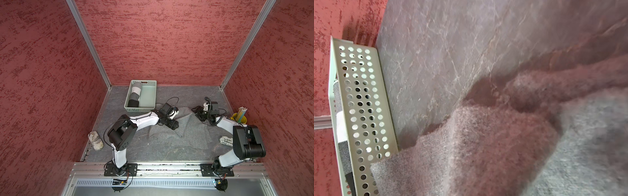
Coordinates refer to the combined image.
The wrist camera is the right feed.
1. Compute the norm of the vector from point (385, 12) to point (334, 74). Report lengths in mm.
Approximately 232 millimetres
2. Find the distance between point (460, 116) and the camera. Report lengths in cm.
Approximately 16.2 centimetres
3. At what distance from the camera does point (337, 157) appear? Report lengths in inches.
Approximately 20.9 inches
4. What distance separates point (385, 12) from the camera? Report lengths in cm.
Approximately 41.2 centimetres
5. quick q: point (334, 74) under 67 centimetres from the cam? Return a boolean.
True
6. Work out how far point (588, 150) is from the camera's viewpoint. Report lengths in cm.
Approximately 11.6 centimetres
